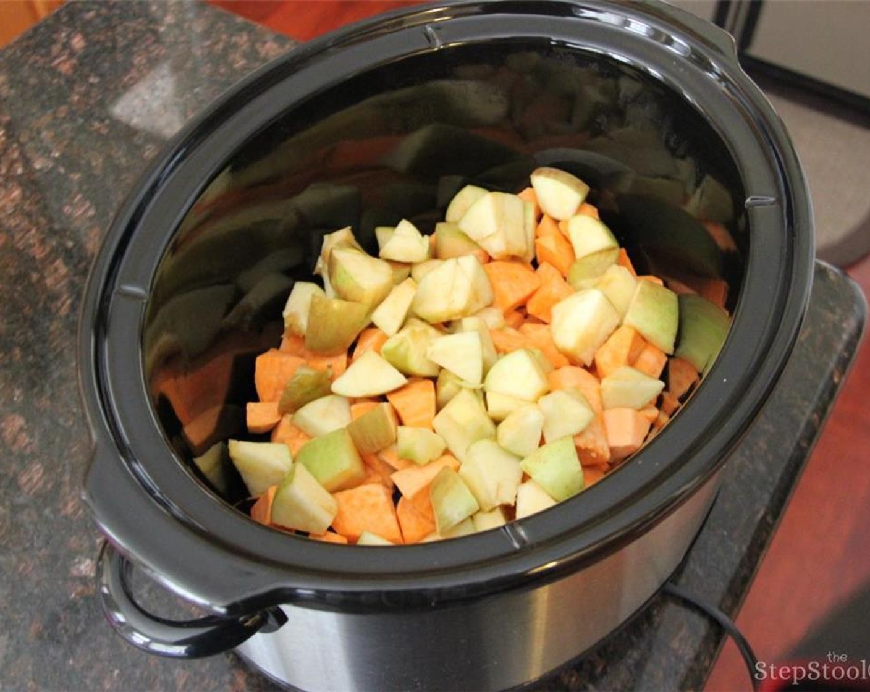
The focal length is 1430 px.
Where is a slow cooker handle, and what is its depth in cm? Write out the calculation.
Position in the image: (170, 630)
Edge pixels: (98, 592), (276, 628)
Apparent size = sqrt((276 - 98)^2 + (628 - 592)^2) = 182 px
Physical size ≈ 7.8 cm
Distance = focal length * physical size / apparent size = 1430 * 7.8 / 182 = 61.3 cm
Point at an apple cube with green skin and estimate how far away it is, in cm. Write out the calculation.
Position in the image: (452, 291)
Edge pixels: (411, 310), (485, 274)
Apparent size = sqrt((485 - 411)^2 + (310 - 274)^2) = 82 px
Physical size ≈ 4.4 cm
Distance = focal length * physical size / apparent size = 1430 * 4.4 / 82 = 76.7 cm
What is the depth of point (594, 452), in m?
0.71
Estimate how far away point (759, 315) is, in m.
0.63
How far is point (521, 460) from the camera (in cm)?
71.0
